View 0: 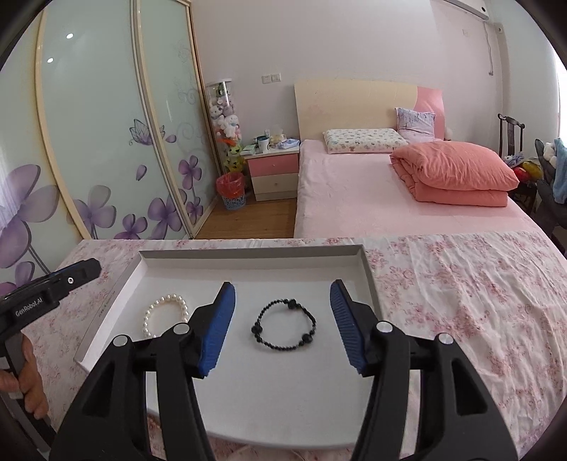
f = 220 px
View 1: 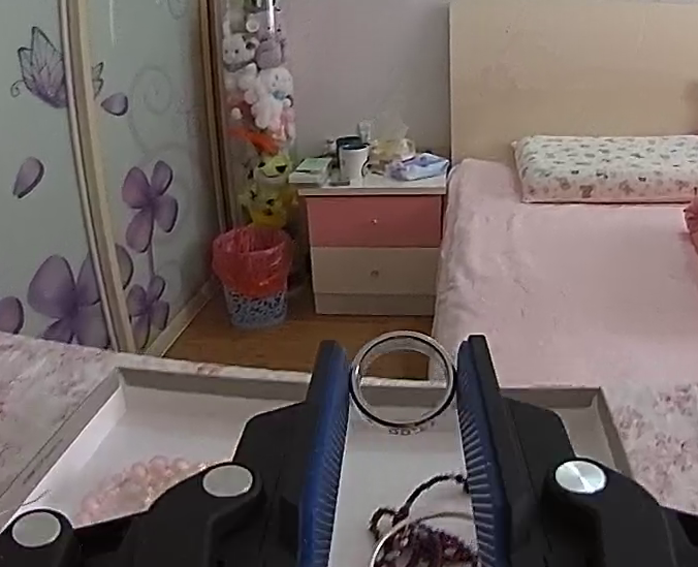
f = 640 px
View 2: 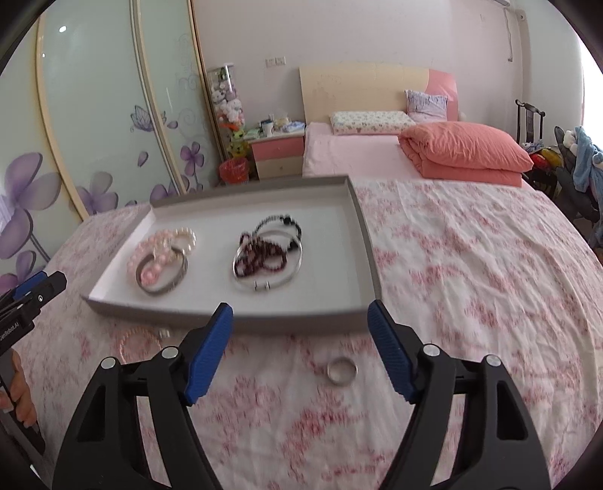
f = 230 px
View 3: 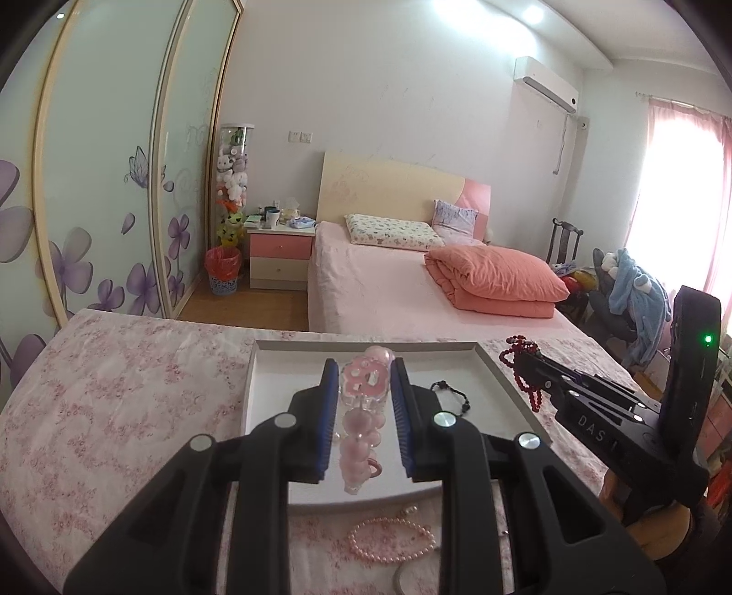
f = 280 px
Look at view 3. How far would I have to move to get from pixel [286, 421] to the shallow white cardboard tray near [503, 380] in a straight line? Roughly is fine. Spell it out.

Thirty-five centimetres

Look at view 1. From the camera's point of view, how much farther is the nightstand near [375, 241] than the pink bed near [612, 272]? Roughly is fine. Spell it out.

Seventy-three centimetres

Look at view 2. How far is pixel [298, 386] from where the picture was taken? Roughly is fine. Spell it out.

Fourteen centimetres

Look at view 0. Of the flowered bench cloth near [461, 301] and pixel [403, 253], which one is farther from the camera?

Pixel [403, 253]

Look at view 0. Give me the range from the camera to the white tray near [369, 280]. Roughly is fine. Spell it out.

Twenty-one centimetres

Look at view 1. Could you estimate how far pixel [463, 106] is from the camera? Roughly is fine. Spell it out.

Two hundred nine centimetres

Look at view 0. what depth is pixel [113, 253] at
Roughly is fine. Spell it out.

Thirty-six centimetres

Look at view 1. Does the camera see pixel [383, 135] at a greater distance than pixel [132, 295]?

Yep

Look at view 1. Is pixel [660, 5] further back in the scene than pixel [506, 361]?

Yep

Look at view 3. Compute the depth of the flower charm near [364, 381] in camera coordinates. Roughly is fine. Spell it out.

Twelve centimetres

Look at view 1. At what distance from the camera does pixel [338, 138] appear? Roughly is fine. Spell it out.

Two hundred twenty centimetres

